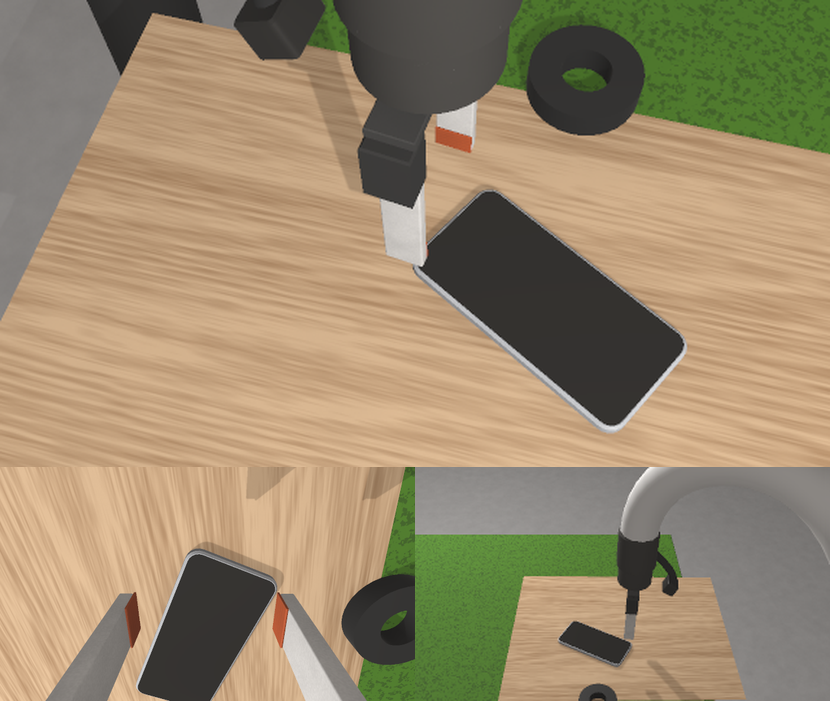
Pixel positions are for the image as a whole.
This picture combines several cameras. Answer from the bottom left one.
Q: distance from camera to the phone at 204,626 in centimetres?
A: 19.8 centimetres
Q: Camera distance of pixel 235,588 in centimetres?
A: 18.3 centimetres
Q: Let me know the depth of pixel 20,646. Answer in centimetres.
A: 21.6 centimetres
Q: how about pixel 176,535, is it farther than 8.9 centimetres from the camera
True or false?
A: True
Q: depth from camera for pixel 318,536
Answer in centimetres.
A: 17.5 centimetres
